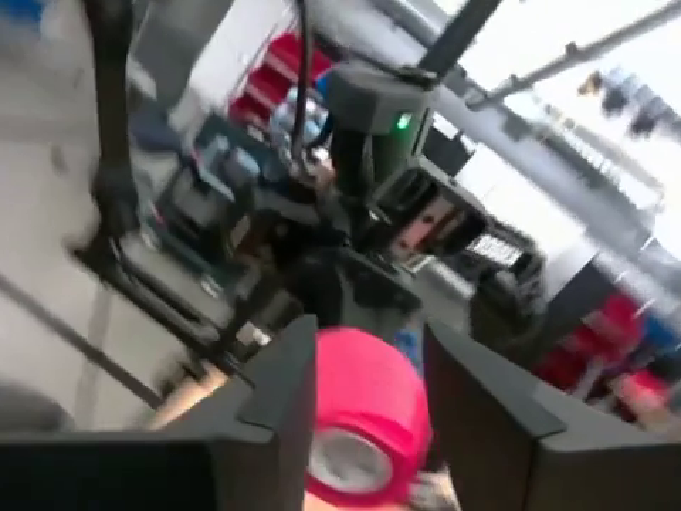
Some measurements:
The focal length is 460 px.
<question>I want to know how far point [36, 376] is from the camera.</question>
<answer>roughly 1493 mm</answer>
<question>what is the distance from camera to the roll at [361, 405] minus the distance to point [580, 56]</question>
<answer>roughly -2544 mm</answer>
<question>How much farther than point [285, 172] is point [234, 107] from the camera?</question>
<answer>roughly 3591 mm</answer>
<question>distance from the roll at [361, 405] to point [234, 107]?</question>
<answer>roughly 4021 mm</answer>
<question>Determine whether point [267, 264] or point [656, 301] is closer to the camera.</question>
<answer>point [267, 264]</answer>
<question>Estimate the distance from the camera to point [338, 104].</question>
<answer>roughly 288 mm</answer>
